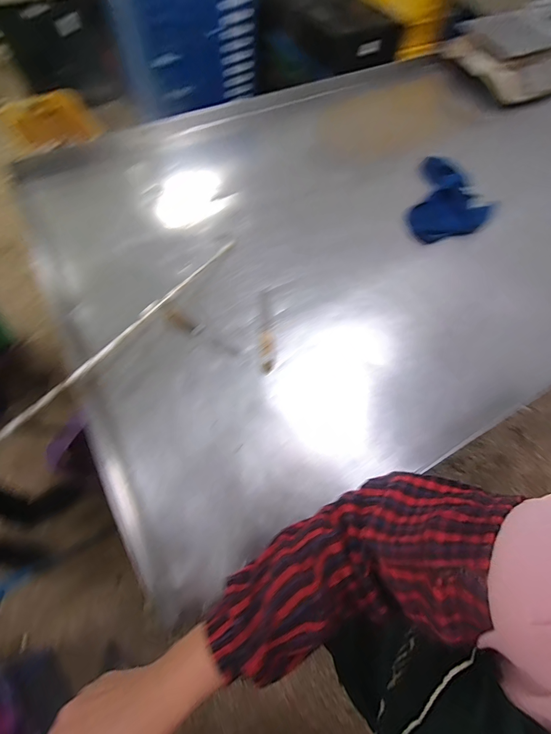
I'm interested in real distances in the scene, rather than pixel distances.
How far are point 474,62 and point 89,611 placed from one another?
215.4 centimetres

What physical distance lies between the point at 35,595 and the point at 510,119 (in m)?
2.391

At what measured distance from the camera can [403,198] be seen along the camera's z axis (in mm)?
856

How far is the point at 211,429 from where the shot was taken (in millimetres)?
588

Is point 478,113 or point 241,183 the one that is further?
point 478,113

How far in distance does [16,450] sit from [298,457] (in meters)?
0.950

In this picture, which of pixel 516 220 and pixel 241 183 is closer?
pixel 241 183

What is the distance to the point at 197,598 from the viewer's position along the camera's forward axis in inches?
18.05

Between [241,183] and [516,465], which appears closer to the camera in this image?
[241,183]

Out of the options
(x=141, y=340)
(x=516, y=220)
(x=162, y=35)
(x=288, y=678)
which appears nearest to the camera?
(x=141, y=340)

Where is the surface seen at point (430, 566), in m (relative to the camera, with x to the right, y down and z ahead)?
(0.105, 0.135, 0.220)

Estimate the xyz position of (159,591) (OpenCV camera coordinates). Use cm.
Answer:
(-16.1, 31.1, 45.0)

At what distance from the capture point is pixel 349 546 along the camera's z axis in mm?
285

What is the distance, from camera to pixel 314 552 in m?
0.293

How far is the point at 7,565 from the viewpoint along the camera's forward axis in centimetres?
88.3

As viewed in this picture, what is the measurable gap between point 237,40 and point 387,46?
0.850 metres

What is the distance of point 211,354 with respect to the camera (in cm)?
63.5

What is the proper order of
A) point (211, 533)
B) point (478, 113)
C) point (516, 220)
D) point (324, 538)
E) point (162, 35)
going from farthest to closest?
point (516, 220) → point (478, 113) → point (162, 35) → point (211, 533) → point (324, 538)

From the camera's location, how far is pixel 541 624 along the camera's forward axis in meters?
0.160

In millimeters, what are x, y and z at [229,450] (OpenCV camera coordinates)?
(-82, 146, 572)

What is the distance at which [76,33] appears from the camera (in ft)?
6.265

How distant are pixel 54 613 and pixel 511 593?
1386mm

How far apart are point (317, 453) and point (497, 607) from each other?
39.5 centimetres
